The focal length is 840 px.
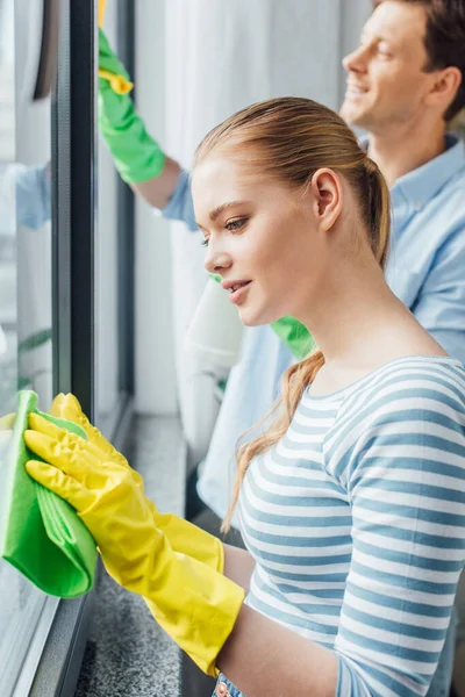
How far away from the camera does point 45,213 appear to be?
112 cm

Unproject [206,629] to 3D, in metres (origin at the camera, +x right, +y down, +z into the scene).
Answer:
(-0.02, 0.23, 0.68)

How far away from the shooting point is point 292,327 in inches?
54.9

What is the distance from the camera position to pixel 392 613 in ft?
2.22

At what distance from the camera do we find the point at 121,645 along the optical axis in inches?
45.0

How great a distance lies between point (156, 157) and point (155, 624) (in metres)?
0.87

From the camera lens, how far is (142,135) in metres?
1.57

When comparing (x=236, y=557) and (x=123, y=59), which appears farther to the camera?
(x=123, y=59)

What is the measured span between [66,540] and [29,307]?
20.0 inches

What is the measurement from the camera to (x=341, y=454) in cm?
74

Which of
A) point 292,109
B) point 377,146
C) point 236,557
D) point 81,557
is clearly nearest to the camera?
point 81,557

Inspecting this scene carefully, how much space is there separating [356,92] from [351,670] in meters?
1.10

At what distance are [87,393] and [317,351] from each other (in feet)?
1.17

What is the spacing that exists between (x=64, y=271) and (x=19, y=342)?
0.54ft

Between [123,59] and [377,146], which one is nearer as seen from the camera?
[377,146]

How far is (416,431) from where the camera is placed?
0.69m

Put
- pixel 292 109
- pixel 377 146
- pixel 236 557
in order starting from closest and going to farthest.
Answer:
pixel 292 109 → pixel 236 557 → pixel 377 146

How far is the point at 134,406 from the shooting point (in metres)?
2.36

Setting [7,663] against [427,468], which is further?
[7,663]

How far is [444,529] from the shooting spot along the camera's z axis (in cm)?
69

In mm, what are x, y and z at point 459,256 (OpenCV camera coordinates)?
(378, -154, 1391)

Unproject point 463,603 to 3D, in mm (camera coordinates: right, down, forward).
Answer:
(571, 632, 2070)

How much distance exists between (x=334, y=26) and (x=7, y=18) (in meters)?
1.35
